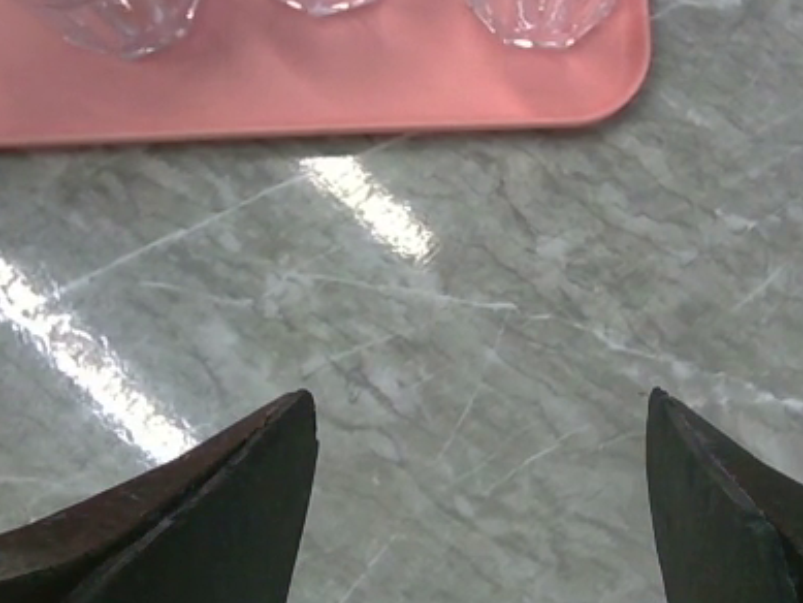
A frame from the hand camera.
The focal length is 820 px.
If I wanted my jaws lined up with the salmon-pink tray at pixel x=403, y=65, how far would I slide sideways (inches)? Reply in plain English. 1.5 inches to the left to line up with the salmon-pink tray.
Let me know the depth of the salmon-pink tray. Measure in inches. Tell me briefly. 13.4 inches or so.
